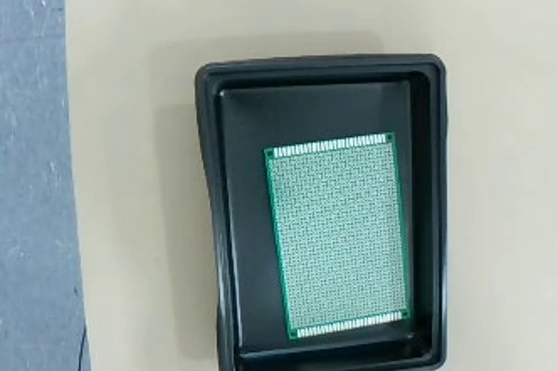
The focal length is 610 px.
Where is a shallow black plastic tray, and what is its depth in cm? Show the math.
Pixel: (259, 104)
Endpoints: (213, 229), (444, 210)
Apparent span = sqrt((444 - 213)^2 + (229 - 210)^2) = 232 px
Physical span: about 13.3 cm
Distance = focal length * physical span / apparent span = 610 * 13.3 / 232 = 35.0 cm
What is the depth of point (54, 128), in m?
1.174
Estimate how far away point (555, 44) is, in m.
0.358
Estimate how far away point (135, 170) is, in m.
0.346
